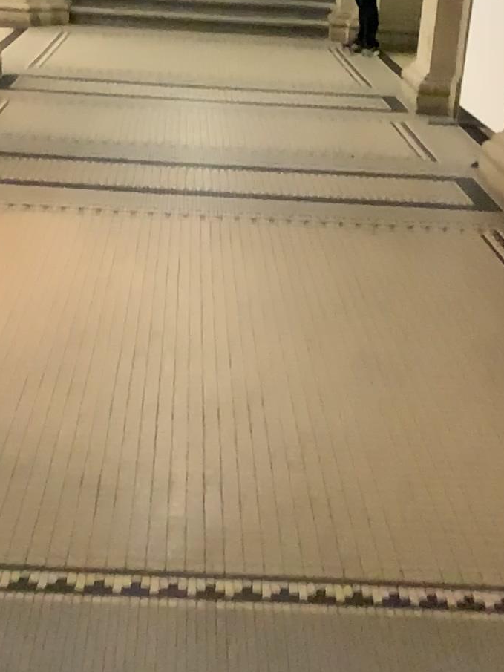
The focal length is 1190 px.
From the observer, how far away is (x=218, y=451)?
3199 millimetres

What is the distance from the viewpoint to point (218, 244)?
15.9ft

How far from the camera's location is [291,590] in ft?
8.62

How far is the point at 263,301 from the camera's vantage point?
14.1 feet

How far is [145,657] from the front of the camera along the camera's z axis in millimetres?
2372

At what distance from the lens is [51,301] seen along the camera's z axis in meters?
4.14

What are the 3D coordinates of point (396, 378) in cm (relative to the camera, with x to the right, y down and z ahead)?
(45, 13, 373)

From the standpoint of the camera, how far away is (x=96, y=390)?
11.5 ft

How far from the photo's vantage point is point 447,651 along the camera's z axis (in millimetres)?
2467

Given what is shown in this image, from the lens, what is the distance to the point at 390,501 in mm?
3012

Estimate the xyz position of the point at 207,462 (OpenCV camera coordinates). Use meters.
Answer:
(-0.12, 0.33, 3.14)
